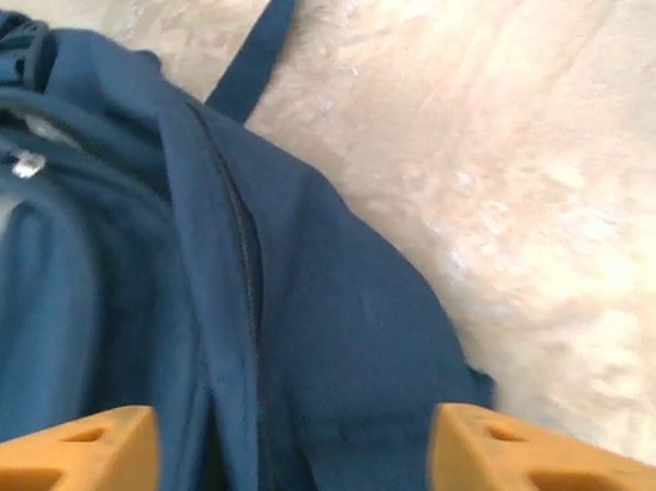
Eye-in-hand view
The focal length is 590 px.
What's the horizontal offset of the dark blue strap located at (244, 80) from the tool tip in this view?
left: 1 inch

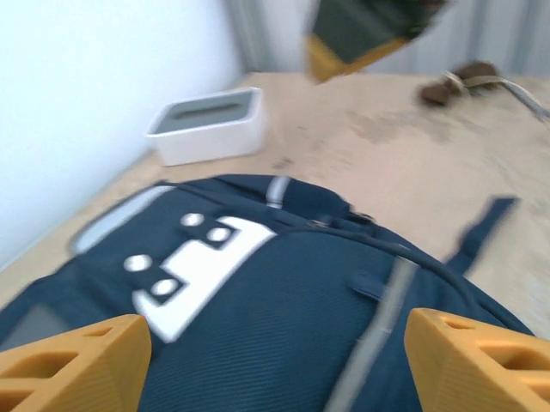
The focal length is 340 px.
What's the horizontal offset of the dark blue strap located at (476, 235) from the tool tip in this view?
right: 8 inches

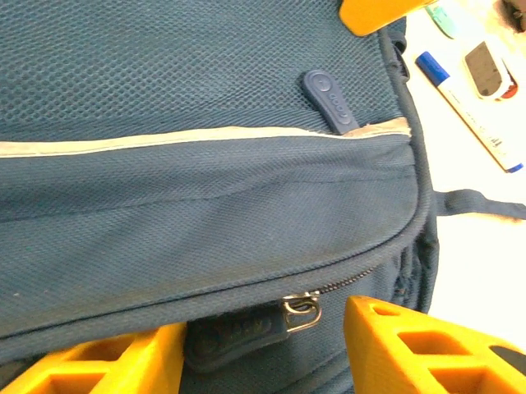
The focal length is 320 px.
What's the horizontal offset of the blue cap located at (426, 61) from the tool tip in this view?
right: 6 inches

